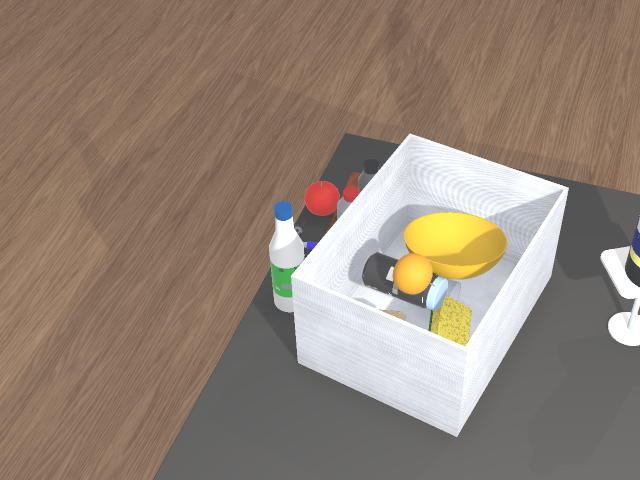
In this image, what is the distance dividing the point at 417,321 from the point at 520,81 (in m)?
1.987

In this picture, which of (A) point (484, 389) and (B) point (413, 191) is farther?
(B) point (413, 191)

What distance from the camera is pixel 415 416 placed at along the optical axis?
1576 millimetres

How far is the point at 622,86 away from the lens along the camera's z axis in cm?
344.8

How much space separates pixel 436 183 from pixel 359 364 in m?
0.403

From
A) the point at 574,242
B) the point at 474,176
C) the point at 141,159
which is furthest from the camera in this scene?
the point at 141,159

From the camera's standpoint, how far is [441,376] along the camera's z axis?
1.467 metres

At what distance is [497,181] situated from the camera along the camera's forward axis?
1.699 metres

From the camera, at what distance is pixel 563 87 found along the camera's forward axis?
3.455 metres

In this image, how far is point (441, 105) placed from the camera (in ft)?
11.169

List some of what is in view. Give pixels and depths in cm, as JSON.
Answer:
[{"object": "jar", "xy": [384, 282], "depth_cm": 161.9}, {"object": "bottle", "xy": [284, 256], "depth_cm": 164.6}]

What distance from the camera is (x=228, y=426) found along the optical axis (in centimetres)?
157.8

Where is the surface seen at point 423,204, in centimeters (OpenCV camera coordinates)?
(19.6, -6.7, 183.7)

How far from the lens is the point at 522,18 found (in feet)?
12.389

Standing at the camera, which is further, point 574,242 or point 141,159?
point 141,159

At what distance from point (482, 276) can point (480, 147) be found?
4.970ft

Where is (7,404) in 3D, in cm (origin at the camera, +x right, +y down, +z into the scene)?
(-82.4, 43.4, 255.9)

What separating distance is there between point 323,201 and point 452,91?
1.713 meters
